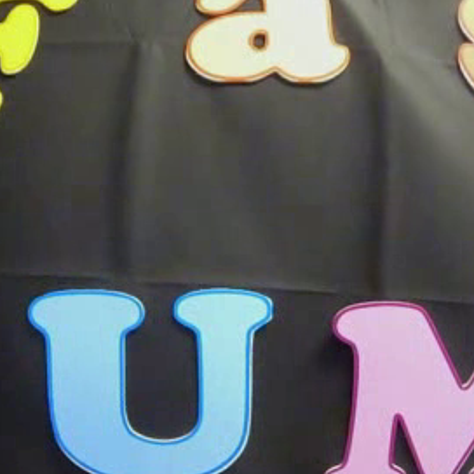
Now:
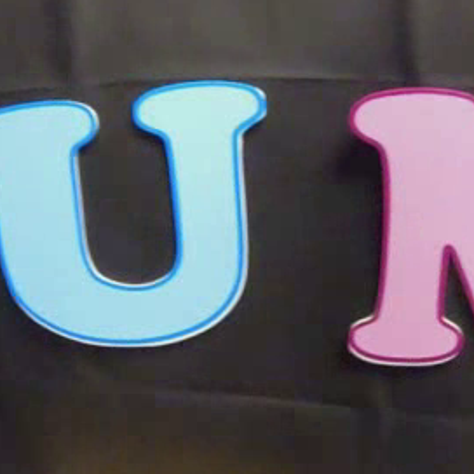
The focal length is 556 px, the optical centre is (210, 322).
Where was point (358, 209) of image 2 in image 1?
[334, 387]
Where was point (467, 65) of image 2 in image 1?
[418, 281]
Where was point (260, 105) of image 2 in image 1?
[269, 310]
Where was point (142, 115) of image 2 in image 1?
[180, 312]
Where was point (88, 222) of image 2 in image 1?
[128, 390]
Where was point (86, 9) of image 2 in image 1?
[140, 216]
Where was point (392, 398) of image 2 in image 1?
out of view
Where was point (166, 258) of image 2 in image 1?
[188, 422]
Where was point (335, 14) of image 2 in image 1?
[327, 240]
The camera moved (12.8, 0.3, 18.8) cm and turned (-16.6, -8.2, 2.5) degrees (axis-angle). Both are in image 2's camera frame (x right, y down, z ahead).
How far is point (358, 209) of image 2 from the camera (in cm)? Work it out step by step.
Same point in image 1: (334, 387)
Lens distortion: too large to triangulate
Estimated depth ≈ 52.6 cm
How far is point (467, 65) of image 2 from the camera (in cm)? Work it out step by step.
Same point in image 1: (418, 281)
Lens distortion: too large to triangulate
Estimated depth ≈ 45.1 cm
